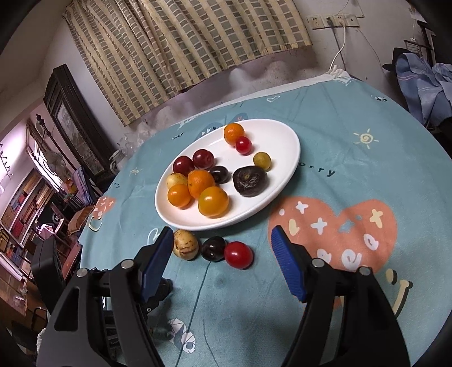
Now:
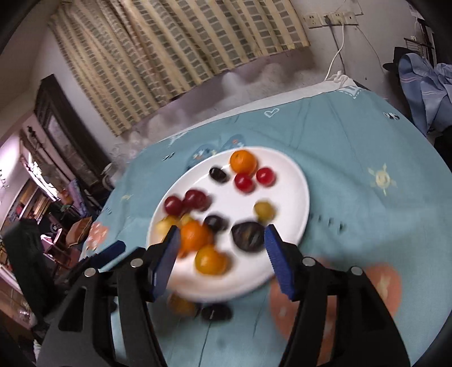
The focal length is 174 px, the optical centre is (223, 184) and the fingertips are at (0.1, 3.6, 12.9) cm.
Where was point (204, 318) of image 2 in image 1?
[204, 257]
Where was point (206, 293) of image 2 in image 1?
[208, 225]
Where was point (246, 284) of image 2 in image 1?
[246, 212]
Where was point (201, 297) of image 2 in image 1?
[204, 227]
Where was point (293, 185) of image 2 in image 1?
[288, 143]
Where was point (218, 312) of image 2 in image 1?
[218, 250]
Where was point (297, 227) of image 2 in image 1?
[290, 167]
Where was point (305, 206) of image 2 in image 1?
[296, 155]
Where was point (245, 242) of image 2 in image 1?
[245, 182]
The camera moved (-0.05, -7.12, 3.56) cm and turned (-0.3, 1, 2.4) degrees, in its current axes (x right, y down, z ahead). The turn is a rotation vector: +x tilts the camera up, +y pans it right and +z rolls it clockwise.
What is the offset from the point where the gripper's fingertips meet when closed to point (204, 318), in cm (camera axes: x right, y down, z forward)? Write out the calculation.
In image 1: (204, 257)
Lens distortion: too large to triangulate
Estimated depth ≈ 14.6 cm
Right of the camera ≈ -2.0 cm
Down from the camera ≈ 14.5 cm
From the fingertips = (right, down, depth) - fingertips = (-2.0, 14.5, 14.6) - (0.1, 3.6, 12.9) = (-2.1, 10.9, 1.7) cm
Between the fingers? no
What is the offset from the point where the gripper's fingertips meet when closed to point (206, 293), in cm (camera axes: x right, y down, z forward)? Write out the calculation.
In image 1: (208, 225)
Lens distortion: too large to triangulate
Estimated depth ≈ 16.2 cm
Right of the camera ≈ -1.8 cm
Down from the camera ≈ 11.9 cm
From the fingertips = (right, down, depth) - fingertips = (-1.8, 11.9, 16.2) - (0.1, 3.6, 12.9) = (-1.9, 8.3, 3.3) cm
Between the fingers? no
